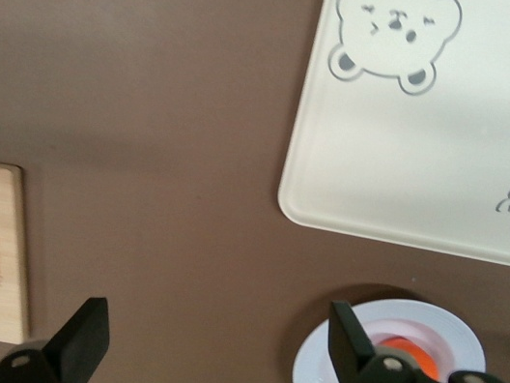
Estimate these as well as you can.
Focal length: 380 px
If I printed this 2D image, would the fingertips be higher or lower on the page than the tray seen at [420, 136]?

lower

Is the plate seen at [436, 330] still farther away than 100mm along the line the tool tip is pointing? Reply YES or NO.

YES

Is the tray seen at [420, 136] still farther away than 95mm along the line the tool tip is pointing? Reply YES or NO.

YES

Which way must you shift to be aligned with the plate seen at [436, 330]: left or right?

right

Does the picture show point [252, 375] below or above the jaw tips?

below

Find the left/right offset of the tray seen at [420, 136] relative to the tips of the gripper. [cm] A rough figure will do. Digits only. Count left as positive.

-19

